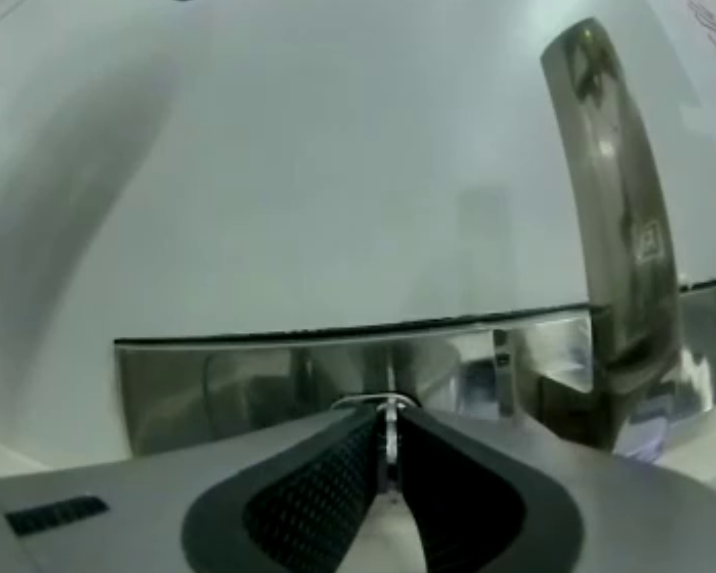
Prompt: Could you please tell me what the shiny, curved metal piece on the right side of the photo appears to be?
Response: A metal lever handle

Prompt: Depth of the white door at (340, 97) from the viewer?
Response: Roughly 14 cm from the viewpoint.

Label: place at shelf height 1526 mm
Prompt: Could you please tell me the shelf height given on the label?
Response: 1526 mm

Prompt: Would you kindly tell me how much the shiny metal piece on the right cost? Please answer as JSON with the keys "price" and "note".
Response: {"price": null, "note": "The price can't be told from the photo."}

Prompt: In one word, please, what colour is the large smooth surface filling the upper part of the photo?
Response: White

